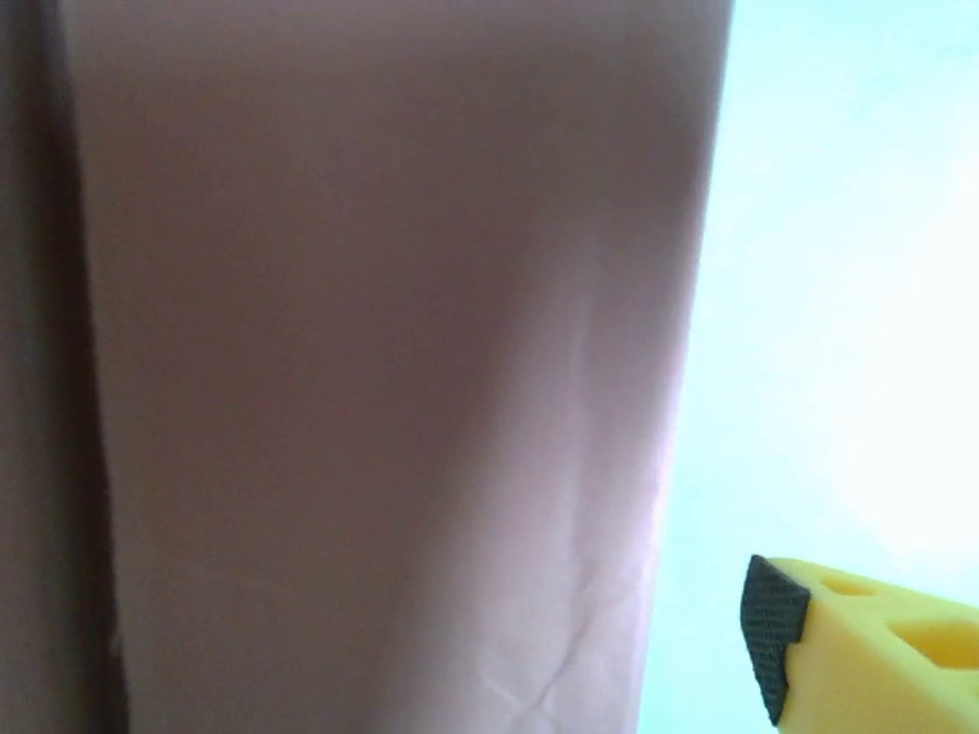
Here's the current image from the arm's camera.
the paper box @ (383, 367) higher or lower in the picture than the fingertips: higher
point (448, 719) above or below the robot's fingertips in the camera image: below
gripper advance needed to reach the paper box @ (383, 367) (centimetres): 5.4
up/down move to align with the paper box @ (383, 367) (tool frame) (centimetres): 1.2 up
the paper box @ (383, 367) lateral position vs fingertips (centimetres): 2.6 left
